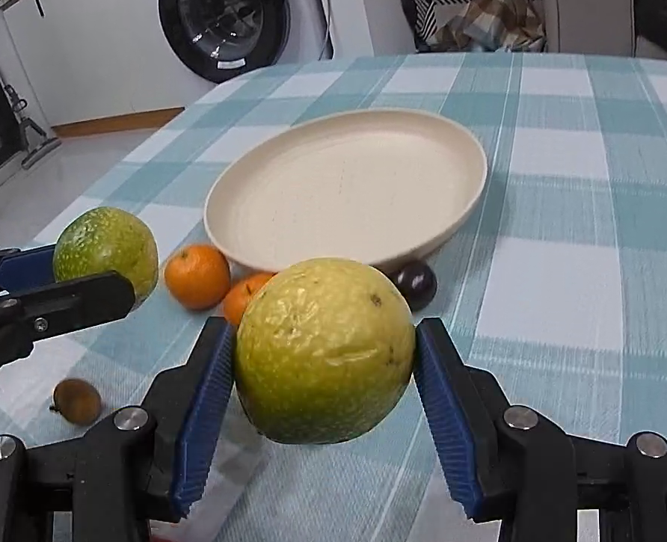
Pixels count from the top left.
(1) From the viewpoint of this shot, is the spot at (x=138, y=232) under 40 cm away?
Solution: yes
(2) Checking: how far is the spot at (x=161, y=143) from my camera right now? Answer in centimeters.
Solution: 50.1 cm
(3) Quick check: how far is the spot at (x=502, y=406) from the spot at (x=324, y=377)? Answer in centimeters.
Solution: 4.0 cm
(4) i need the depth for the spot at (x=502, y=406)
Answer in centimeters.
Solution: 8.7 cm
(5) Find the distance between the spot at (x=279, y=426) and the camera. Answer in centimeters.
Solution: 10.9 cm
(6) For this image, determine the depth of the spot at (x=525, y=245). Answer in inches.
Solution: 10.1 in
